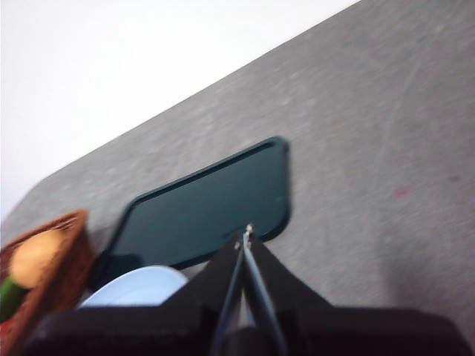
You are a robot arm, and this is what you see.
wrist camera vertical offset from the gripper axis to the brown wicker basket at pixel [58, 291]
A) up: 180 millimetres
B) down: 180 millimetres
B) down: 180 millimetres
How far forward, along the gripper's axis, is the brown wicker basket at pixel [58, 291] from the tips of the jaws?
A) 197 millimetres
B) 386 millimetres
A) 197 millimetres
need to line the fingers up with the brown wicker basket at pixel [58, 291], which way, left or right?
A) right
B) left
B) left
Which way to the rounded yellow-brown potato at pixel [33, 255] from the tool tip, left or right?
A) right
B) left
B) left
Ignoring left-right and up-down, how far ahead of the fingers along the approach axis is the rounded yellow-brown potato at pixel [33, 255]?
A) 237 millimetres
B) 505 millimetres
A) 237 millimetres
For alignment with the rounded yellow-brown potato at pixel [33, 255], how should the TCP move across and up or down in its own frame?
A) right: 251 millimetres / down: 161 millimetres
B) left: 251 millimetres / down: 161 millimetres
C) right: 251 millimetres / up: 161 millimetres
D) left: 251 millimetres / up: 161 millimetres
B) left: 251 millimetres / down: 161 millimetres
